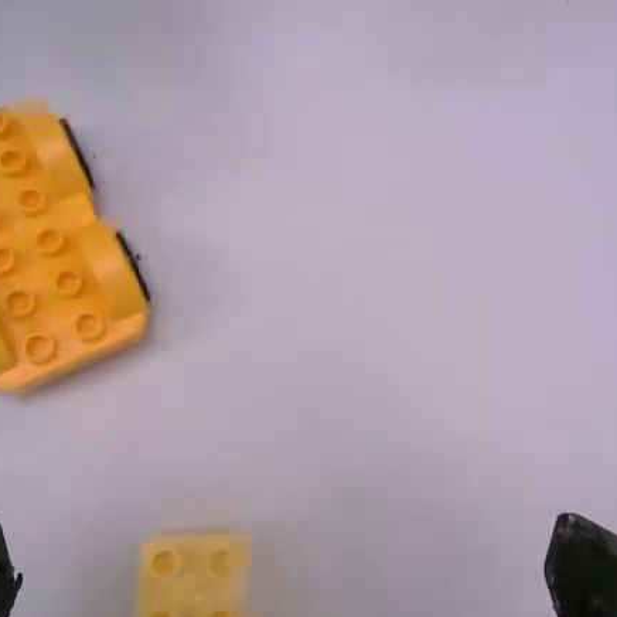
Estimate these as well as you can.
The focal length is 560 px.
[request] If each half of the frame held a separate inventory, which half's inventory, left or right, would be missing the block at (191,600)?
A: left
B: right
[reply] B
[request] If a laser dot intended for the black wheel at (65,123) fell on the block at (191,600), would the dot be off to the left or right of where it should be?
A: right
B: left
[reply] A
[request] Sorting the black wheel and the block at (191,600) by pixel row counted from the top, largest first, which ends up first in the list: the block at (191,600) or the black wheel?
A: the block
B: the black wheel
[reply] A
